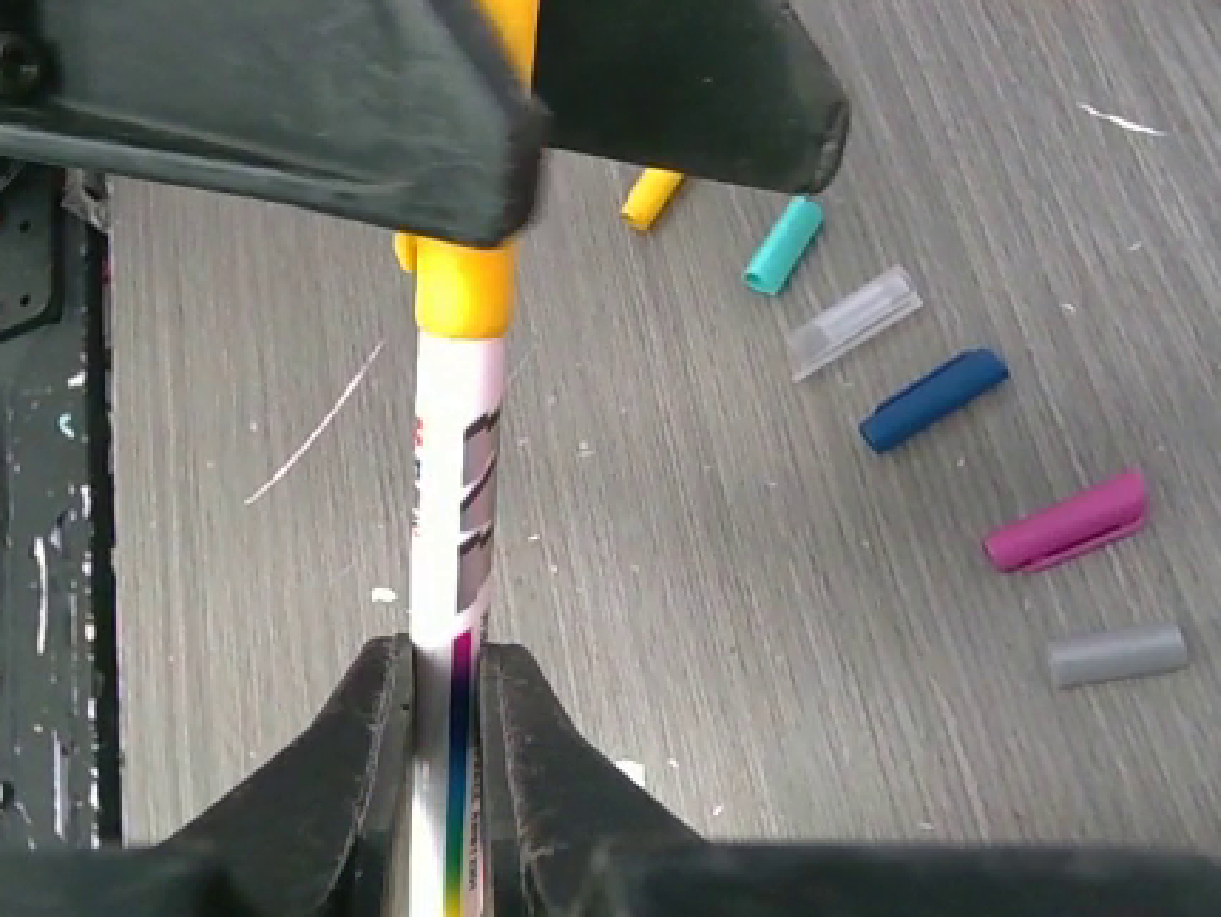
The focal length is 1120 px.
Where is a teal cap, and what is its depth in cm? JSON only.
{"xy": [785, 242], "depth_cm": 35.0}
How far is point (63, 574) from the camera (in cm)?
44.9
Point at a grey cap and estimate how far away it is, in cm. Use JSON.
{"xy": [1117, 657], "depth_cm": 28.3}
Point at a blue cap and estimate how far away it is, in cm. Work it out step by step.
Location: (932, 398)
Edges: (865, 440), (1000, 355)
Apparent size = √((1000 − 865)² + (440 − 355)²) = 160 px
True size ≈ 4.3 cm
Depth = focal length × true size / apparent size = 1120 × 4.3 / 160 = 30.1 cm
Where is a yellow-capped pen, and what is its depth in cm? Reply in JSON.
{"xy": [455, 492], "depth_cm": 13.1}
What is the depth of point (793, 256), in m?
0.35
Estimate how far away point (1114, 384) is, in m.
0.31
